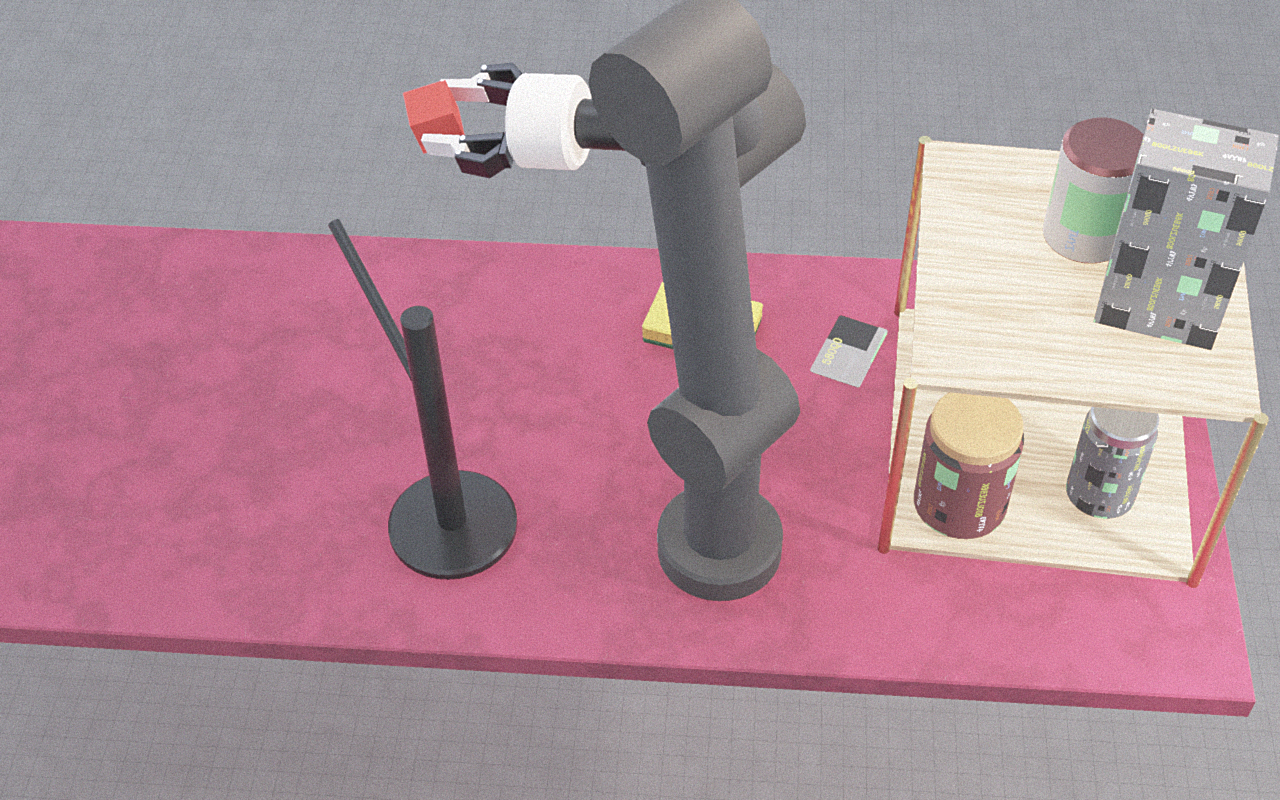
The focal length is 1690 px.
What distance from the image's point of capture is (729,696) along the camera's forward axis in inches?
88.81

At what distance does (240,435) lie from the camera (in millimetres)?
1679

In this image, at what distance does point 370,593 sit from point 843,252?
4.677 ft

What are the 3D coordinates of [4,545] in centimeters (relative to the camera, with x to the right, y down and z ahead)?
(-60.2, 13.8, 159.8)

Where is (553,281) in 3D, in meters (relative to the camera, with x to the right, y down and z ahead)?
(-0.093, -0.127, 1.808)

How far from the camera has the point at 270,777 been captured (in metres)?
2.19

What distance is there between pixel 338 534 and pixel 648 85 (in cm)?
64.2

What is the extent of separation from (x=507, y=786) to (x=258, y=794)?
321 millimetres

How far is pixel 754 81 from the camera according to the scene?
1.18 metres

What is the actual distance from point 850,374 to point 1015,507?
22.4 centimetres

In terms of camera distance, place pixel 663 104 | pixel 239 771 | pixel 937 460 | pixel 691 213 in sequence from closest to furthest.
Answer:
1. pixel 663 104
2. pixel 691 213
3. pixel 937 460
4. pixel 239 771

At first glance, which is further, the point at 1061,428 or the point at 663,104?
the point at 1061,428

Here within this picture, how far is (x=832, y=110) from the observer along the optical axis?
3015 mm

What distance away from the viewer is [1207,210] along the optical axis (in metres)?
1.31

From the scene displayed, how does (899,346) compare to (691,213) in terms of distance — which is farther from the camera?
(899,346)

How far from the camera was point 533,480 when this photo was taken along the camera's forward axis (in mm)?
1637

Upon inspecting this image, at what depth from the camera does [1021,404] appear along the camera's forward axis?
167.9 centimetres
